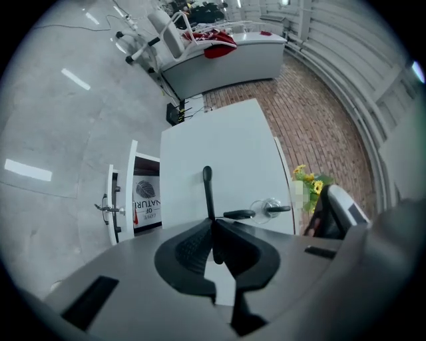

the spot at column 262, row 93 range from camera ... 41 inches.
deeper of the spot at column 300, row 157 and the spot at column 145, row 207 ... The spot at column 300, row 157.
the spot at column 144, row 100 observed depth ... 25 inches.
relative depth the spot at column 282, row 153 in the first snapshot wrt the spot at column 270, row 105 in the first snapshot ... -27 inches.
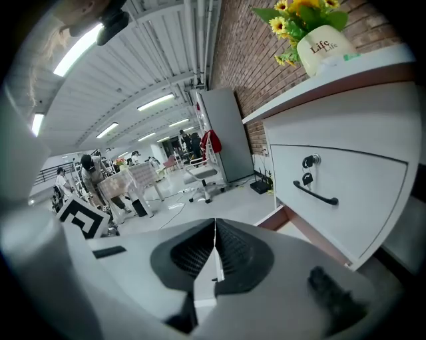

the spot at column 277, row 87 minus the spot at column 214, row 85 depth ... -60 inches.
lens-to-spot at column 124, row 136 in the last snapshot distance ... 143 inches.
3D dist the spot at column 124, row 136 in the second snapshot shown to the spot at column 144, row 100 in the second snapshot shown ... 95 inches.
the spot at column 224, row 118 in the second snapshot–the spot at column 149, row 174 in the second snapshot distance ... 59 inches.
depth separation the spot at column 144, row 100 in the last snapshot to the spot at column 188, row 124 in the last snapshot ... 58 inches.
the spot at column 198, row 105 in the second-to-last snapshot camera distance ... 48 inches.
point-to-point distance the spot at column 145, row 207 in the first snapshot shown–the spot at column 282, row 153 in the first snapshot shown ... 19 inches.
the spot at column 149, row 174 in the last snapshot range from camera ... 59 inches.
